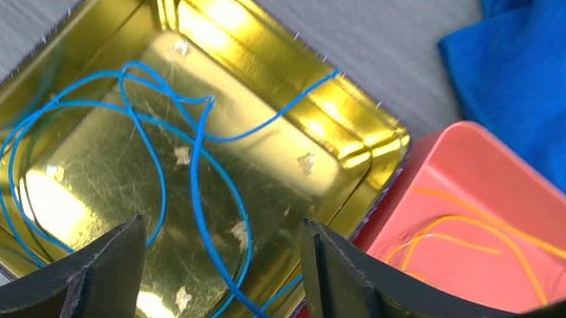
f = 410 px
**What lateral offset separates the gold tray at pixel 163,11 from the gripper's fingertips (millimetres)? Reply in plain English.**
Centering the tool tip on the gold tray at pixel 163,11 calls for a sideways translation of 38 millimetres to the left.

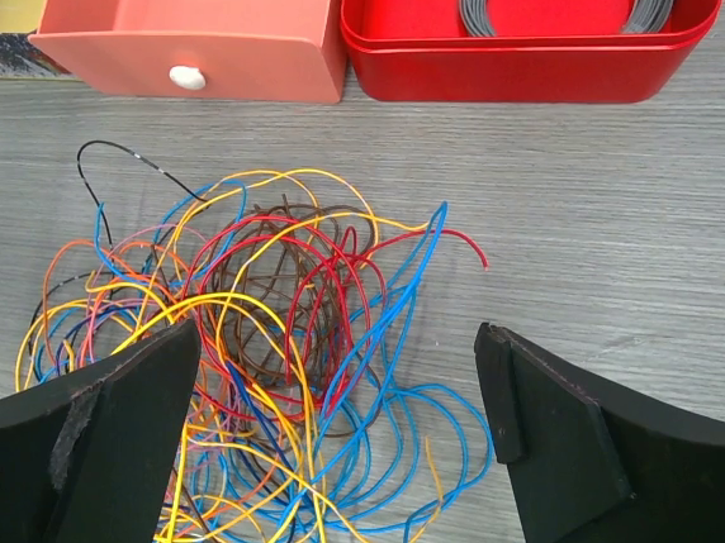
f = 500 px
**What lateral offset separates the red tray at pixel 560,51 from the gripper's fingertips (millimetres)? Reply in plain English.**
Centering the tool tip on the red tray at pixel 560,51 calls for a sideways translation of 108 millimetres to the right.

